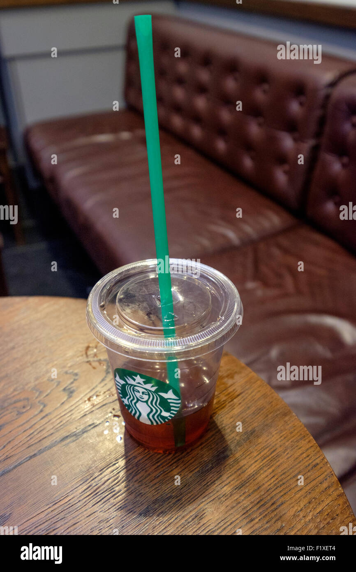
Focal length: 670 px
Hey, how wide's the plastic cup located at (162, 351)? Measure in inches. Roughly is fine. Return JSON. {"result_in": 3}
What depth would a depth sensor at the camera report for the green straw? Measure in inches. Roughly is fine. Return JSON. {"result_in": 15}
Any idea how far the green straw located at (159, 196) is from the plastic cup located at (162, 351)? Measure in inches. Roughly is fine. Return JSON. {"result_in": 4}
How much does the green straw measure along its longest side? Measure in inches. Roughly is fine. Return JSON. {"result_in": 9}
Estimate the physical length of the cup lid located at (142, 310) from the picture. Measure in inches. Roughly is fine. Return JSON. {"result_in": 4}
